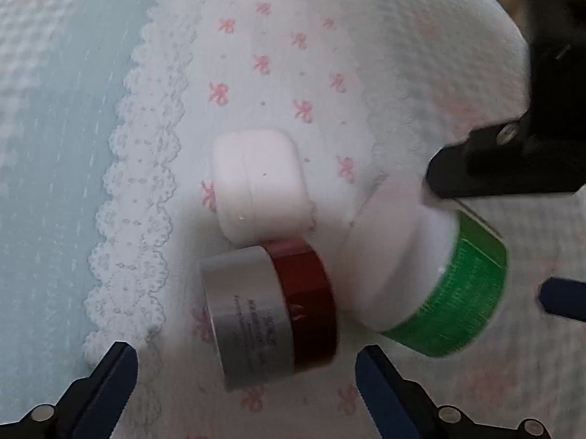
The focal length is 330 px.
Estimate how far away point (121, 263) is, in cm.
14.6
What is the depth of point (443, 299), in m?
0.099
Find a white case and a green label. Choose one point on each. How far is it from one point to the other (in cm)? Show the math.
White case: pixel (260, 191), depth ≈ 16.1 cm
Green label: pixel (458, 297), depth ≈ 9.7 cm
Difference across the image ≈ 8.3 cm
Depth difference = 16.1 - 9.7 = 6.4 cm
Distance = √(difference across the image² + depth difference²) = √(8.3² + 6.4²) = 10.5 cm
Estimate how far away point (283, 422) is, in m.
0.144
